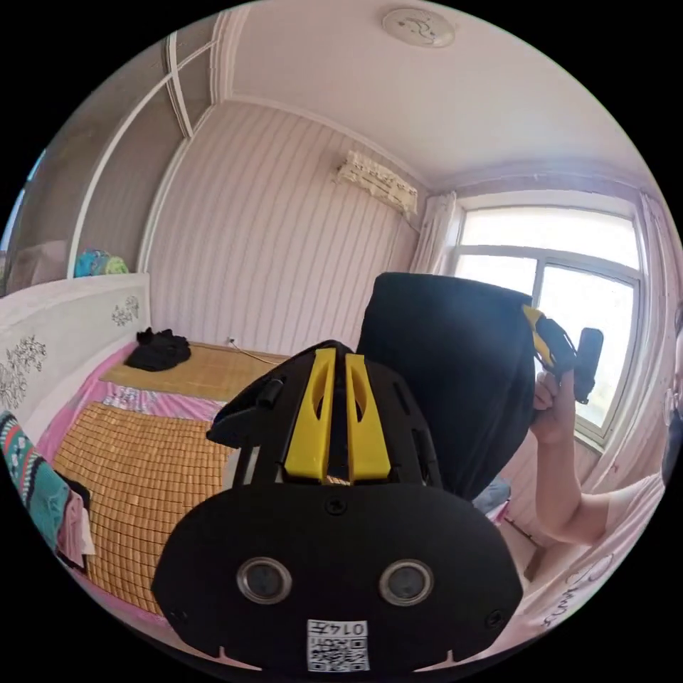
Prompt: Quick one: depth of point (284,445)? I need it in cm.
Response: 6.6 cm

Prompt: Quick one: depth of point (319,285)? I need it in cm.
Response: 173.4 cm

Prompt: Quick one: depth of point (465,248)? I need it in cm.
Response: 178.6 cm

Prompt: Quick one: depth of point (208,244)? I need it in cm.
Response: 123.9 cm

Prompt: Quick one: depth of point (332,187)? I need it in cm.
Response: 144.2 cm

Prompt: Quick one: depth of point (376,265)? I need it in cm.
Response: 187.8 cm

